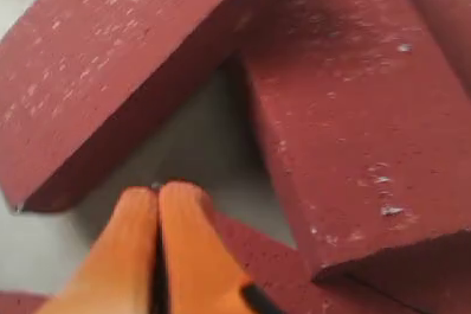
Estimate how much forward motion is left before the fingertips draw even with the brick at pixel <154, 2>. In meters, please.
0.248 meters
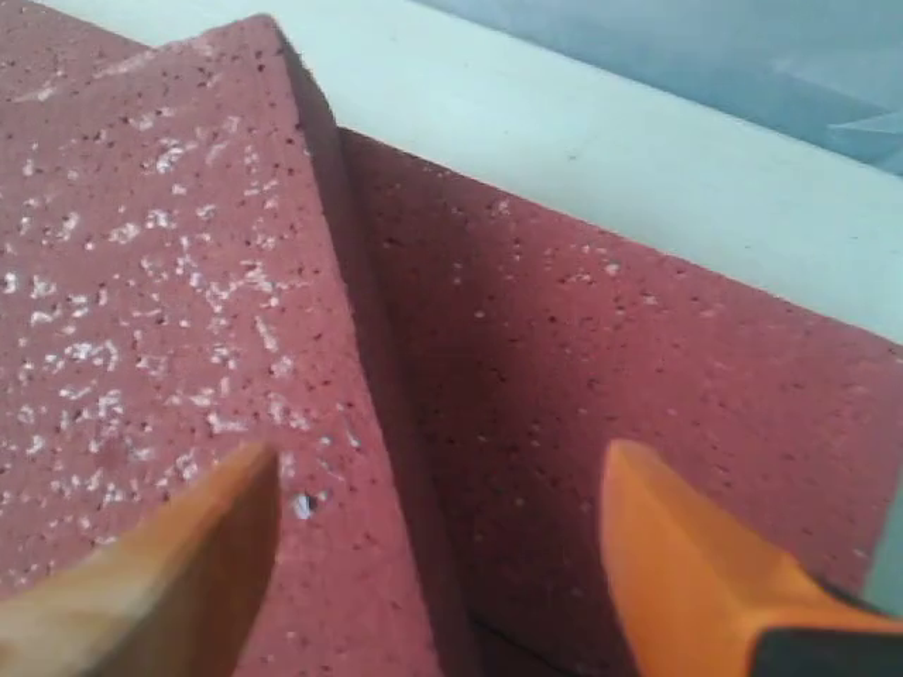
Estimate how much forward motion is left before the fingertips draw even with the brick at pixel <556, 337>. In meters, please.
0.091 meters
